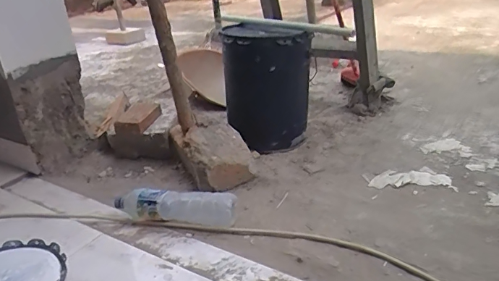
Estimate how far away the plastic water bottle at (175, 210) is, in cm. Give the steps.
Edge pixels: (114, 200), (235, 210)
Physical size ~ 31.0 cm
Size in the image = sqrt((235 - 114)**2 + (210 - 200)**2) = 121 px
Focal length ~ 420 px
Depth = focal length * physical size / size in the image = 420 * 31.0 / 121 = 107.6 cm
